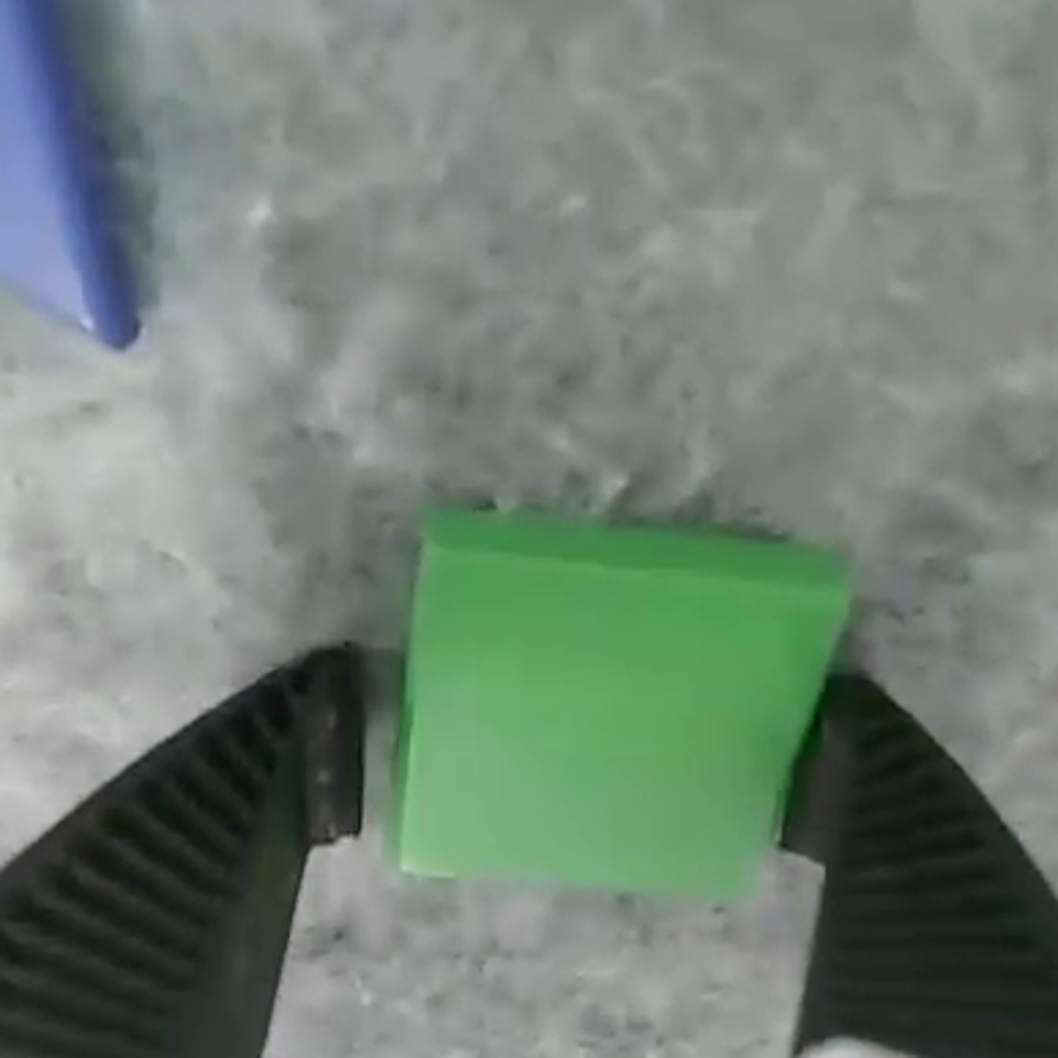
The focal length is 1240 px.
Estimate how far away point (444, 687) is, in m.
0.11
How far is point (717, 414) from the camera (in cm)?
10.3
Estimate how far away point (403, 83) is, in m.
0.09
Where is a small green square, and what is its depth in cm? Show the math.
Location: (611, 682)
Edge pixels: (408, 689), (808, 725)
Apparent size = √((808 - 408)² + (725 - 689)²) = 402 px
Physical size ≈ 3.4 cm
Depth = focal length × physical size / apparent size = 1240 × 3.4 / 402 = 10.5 cm
